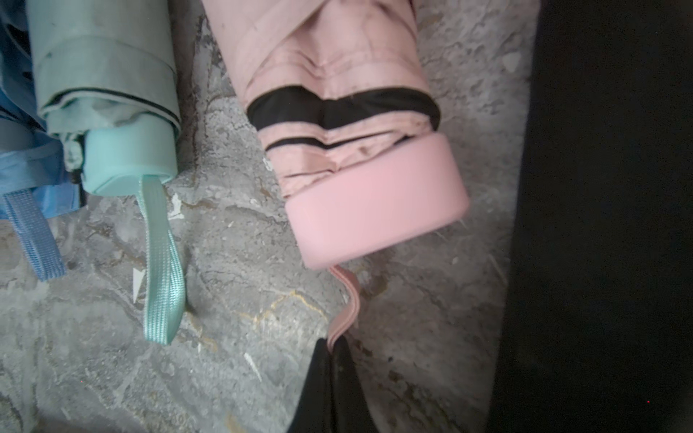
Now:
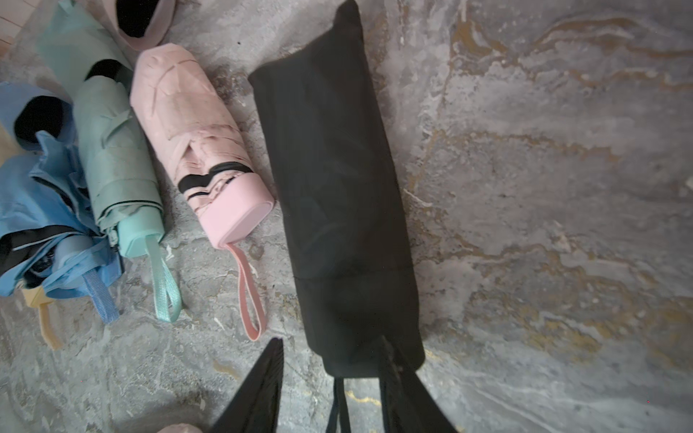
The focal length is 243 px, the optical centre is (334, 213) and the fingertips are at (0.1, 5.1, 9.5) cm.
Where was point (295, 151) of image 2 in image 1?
out of view
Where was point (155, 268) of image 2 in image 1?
[159, 248]
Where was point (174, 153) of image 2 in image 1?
[267, 14]
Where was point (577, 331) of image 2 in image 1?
out of view
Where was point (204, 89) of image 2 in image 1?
out of view
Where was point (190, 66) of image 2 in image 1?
out of view
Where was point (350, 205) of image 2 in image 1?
out of view
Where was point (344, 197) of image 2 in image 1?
out of view
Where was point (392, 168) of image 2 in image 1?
out of view
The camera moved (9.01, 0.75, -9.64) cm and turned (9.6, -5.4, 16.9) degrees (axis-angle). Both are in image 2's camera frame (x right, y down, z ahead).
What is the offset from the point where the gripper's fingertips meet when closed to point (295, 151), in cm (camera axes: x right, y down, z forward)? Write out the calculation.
Match in image 1: out of view, so can't triangulate
Depth ≈ 13.7 cm
Right of the camera ≈ -2.2 cm
Down from the camera ≈ -3.3 cm
From the fingertips = (right, down, depth) − fingertips = (-2.2, -3.3, 13.7) − (0.1, 5.1, 9.5) = (-2.3, -8.4, 4.2) cm
Is that point where the fingertips would close? no
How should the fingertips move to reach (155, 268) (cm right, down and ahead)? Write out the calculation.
Match in image 1: (159, 248)
Lens distortion: small
With the camera's turn undone = (159, 248) rotated by (-9.6, 5.4, -16.9) degrees = (206, 334)
Parallax in y = 334 − 268 = 66 px
Pixels from centre = 334 − 213 = 121 px
Depth = (focal length × move down − pixels from centre × move ahead) / parallax = (243 × 0.75 − 121 × (-9.64)) / 66 = (182.25 − (-1166.44)) / 66 = 1348.69 / 66 = 20.4 cm
Right of the camera ≈ -14.9 cm
Down from the camera ≈ 4.3 cm
From the fingertips = (right, down, depth) − fingertips = (-14.9, 4.3, 20.4) − (0.1, 5.1, 9.5) = (-15.0, -0.8, 10.9) cm
Is that point where the fingertips would close? no
